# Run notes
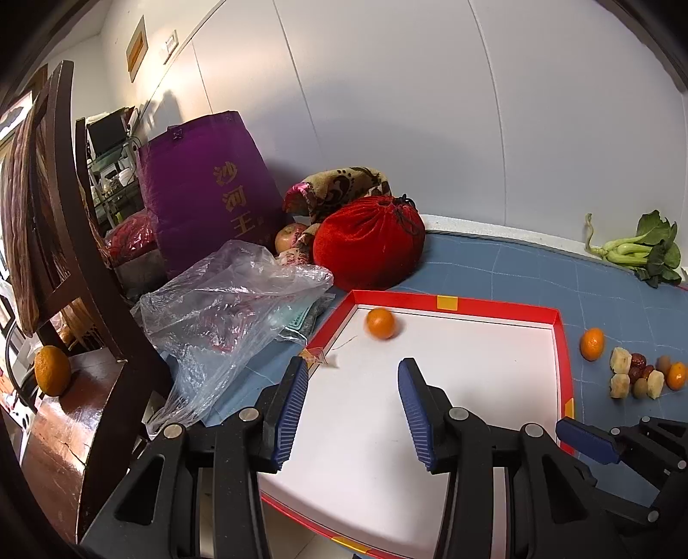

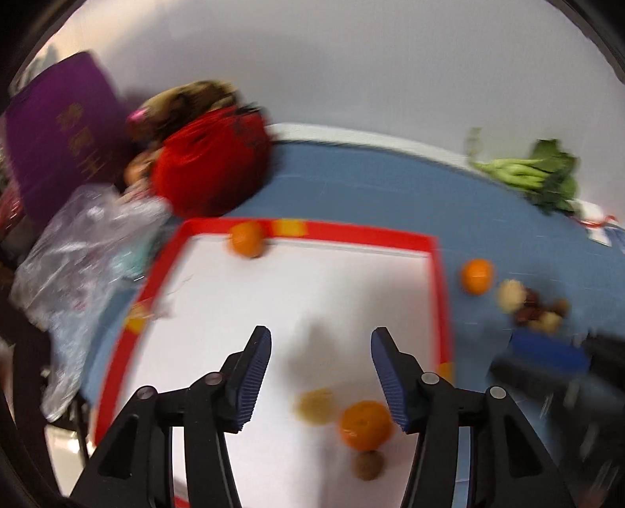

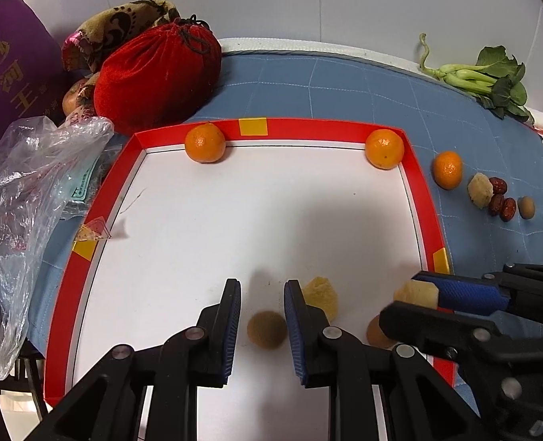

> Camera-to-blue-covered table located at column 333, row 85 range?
0.254 m
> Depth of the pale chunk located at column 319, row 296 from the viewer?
0.130 m
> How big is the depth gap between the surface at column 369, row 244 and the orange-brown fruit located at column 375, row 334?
0.042 m
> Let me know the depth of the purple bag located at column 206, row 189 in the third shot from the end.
0.361 m
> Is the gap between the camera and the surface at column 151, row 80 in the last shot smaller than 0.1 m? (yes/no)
no
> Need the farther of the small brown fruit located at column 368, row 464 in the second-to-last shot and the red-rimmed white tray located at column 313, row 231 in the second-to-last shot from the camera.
the red-rimmed white tray
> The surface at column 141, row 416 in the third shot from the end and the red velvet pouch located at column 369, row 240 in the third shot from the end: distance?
0.395 m
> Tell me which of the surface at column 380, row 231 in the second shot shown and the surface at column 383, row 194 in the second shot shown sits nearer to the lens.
the surface at column 380, row 231 in the second shot shown
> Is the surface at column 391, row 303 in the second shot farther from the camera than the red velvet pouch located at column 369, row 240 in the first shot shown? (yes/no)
no
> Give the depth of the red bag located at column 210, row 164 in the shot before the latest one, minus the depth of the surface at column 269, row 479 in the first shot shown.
0.063 m
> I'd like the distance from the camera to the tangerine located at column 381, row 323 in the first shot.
0.284 m
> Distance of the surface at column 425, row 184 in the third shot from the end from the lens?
0.462 m
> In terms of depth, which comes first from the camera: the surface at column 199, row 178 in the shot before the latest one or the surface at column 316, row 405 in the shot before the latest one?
the surface at column 316, row 405 in the shot before the latest one
